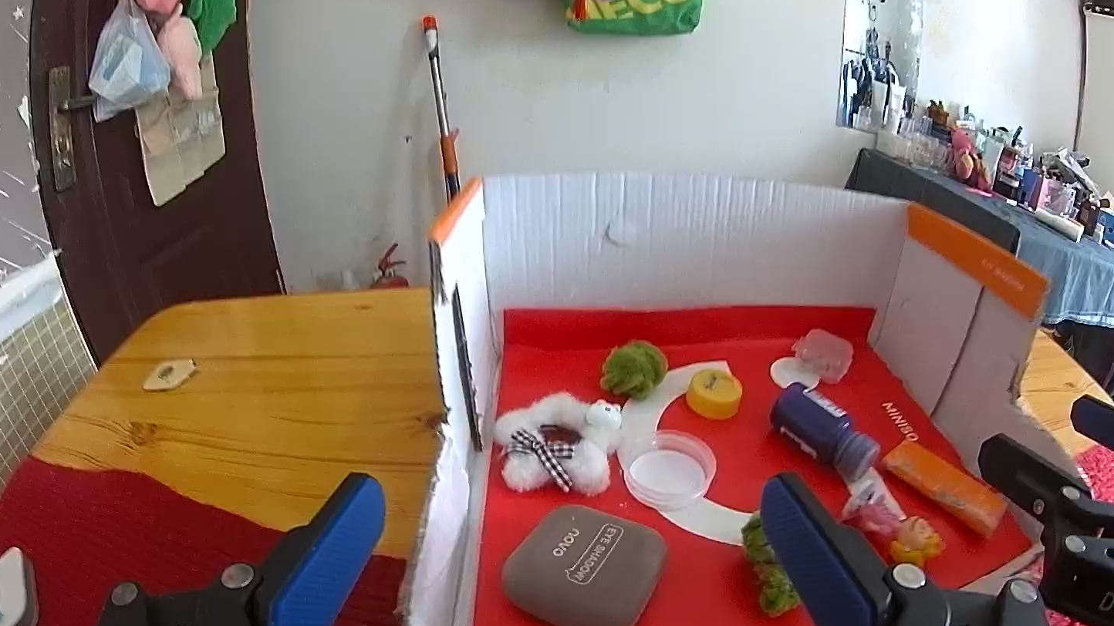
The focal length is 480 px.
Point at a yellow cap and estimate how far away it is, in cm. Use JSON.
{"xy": [714, 392], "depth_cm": 22.7}
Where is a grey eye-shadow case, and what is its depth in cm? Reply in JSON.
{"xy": [585, 572], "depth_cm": 14.3}
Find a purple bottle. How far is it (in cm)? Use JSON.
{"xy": [818, 435], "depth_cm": 19.3}
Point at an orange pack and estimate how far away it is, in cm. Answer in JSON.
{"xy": [942, 491], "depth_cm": 16.5}
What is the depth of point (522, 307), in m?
0.26
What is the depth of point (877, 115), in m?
0.96
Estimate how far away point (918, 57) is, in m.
0.85
